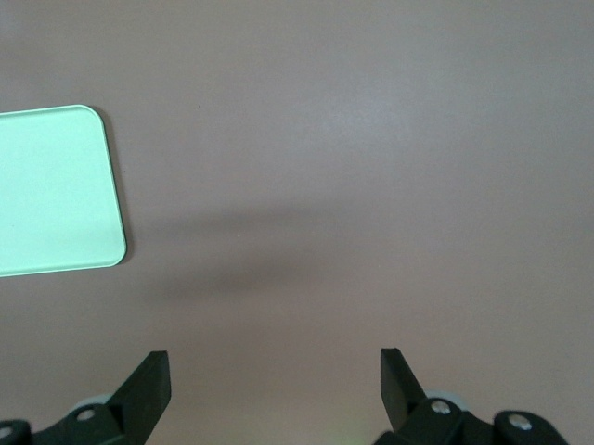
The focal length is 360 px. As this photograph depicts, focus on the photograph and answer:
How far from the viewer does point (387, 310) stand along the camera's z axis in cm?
61.7

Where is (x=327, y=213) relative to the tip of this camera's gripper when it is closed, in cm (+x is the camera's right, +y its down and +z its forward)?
(5.6, -7.7, 42.6)

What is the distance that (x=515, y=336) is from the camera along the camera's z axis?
2.032 ft

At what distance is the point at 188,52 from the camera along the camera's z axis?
55.1 cm

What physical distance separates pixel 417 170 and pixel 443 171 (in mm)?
42

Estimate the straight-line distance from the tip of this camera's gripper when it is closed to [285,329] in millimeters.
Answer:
481

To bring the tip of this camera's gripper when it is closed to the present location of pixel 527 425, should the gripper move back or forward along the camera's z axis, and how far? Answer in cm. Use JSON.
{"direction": "back", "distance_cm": 7.2}

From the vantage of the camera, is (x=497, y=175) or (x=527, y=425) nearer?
(x=527, y=425)

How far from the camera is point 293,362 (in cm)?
63.9

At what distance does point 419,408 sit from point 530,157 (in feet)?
1.93

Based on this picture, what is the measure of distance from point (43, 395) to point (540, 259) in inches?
36.29

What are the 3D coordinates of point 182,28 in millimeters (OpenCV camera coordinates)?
(-179, -300, 545)

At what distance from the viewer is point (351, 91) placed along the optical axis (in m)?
0.56

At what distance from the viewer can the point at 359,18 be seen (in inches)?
21.09

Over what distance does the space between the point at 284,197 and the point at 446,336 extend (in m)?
0.37

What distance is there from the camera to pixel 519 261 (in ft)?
1.95

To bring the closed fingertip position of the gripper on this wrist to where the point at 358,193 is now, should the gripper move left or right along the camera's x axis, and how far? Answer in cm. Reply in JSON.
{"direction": "right", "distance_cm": 10.7}

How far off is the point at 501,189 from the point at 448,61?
218 millimetres

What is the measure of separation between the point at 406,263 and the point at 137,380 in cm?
53.4

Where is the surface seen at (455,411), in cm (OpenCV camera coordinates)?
(4.4, 5.3, 10.1)

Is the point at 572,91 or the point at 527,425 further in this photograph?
the point at 572,91

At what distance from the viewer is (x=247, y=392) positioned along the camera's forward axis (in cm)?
65.2

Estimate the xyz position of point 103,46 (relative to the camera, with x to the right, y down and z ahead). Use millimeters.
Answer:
(-304, -276, 552)

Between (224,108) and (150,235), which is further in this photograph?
(150,235)

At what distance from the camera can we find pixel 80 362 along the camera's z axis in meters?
0.65
